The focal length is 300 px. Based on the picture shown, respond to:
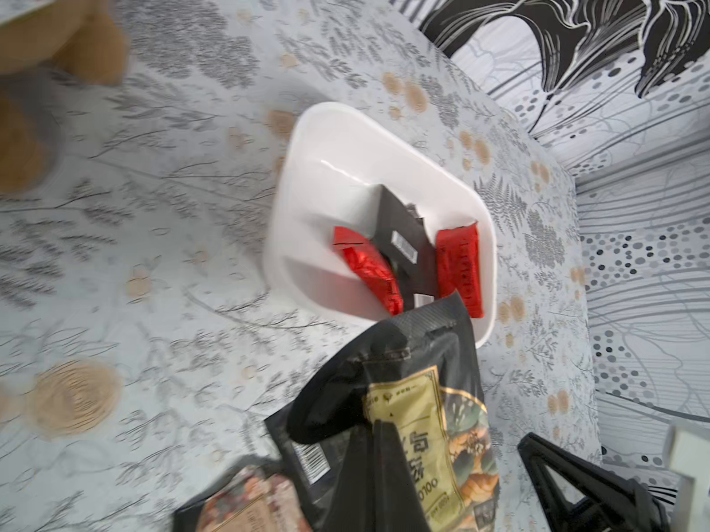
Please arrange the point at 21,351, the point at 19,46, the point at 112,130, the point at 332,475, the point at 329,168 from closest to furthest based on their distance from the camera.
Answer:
the point at 19,46, the point at 21,351, the point at 112,130, the point at 332,475, the point at 329,168

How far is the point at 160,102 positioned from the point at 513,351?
19.20 inches

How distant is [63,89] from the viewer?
203 millimetres

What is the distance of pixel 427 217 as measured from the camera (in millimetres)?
364

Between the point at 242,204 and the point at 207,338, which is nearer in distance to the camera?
the point at 207,338

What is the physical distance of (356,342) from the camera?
10.4 centimetres

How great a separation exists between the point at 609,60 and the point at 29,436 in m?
0.746

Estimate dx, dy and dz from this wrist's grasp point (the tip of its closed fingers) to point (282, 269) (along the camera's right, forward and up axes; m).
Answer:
(-0.050, 0.098, 0.049)

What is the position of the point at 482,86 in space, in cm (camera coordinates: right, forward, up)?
(22.2, 51.1, 29.1)

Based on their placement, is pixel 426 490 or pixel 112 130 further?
pixel 112 130

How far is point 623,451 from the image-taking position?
1.854 ft

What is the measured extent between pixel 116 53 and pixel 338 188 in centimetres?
17.9

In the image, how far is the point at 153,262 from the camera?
21.3 cm

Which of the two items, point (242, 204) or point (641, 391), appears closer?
point (242, 204)

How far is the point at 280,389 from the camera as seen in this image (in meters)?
0.245

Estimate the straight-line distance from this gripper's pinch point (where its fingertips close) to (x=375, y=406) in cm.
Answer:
0.9

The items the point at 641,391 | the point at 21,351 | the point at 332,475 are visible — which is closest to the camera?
the point at 21,351

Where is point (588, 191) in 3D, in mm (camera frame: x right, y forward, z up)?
(566, 701, 170)

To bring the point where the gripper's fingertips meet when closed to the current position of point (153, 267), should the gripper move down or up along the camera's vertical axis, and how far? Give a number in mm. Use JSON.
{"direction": "up", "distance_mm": 50}

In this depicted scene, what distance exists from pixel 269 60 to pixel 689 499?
45.9cm

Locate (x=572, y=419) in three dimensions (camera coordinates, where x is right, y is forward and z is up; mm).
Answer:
(372, 494, -246)

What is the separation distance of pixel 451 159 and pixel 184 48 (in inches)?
12.94

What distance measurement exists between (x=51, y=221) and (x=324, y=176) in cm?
19.4

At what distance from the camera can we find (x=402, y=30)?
40.9 centimetres

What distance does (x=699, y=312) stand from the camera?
0.518 meters

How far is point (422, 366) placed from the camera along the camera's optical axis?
0.113 metres

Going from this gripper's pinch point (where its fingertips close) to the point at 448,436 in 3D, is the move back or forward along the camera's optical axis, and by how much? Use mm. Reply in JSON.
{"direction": "forward", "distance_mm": 20}
